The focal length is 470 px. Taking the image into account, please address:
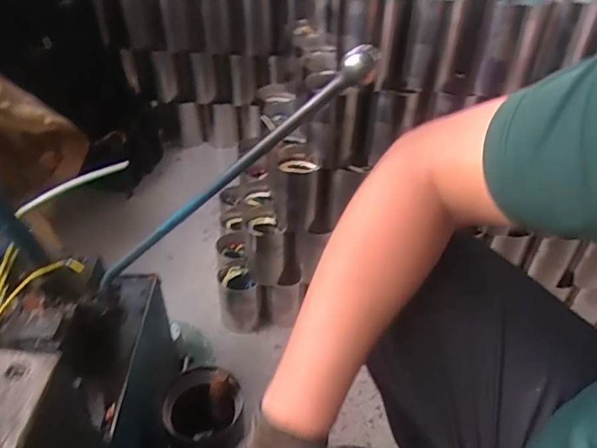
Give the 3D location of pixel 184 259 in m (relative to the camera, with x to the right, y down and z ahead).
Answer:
(-0.296, 0.092, 1.220)

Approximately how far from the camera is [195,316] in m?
1.21

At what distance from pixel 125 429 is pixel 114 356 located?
17.2 cm

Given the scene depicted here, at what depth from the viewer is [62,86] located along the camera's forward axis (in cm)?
138.5

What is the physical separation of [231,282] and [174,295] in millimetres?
258

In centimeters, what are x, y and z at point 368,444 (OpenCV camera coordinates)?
(11.9, 37.7, 80.6)

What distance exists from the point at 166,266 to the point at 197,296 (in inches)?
4.40

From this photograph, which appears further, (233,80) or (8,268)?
(233,80)

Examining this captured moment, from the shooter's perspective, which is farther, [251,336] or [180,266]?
[180,266]

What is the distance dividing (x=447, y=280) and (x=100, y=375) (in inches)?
17.39

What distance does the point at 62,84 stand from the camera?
1.38 meters

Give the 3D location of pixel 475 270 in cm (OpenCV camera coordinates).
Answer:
(19.3, 5.0, 51.6)

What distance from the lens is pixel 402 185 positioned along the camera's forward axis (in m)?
0.39

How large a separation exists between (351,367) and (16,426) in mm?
274

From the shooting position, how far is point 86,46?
1.39m

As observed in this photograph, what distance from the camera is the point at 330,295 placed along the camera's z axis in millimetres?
412

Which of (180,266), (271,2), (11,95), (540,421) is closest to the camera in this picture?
(540,421)

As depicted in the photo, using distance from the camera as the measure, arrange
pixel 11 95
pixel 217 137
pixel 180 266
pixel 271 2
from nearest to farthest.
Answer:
pixel 11 95
pixel 180 266
pixel 271 2
pixel 217 137

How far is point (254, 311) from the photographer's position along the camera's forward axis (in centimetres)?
99.8

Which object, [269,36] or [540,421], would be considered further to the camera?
[269,36]

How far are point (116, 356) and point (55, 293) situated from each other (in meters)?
0.12

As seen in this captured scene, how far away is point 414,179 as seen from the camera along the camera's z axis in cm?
38.2

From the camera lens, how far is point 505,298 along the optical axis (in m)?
0.54
